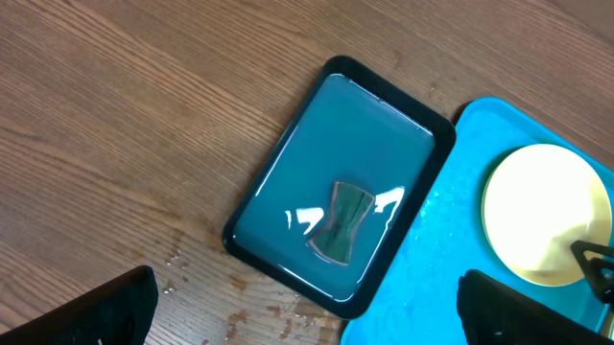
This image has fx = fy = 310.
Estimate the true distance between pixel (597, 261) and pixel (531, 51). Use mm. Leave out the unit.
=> 299
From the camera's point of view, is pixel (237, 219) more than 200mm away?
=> yep
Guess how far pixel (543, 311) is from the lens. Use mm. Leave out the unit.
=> 67
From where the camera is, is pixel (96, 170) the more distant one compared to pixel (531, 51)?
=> nope
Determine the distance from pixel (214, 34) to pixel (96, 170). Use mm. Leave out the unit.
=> 221
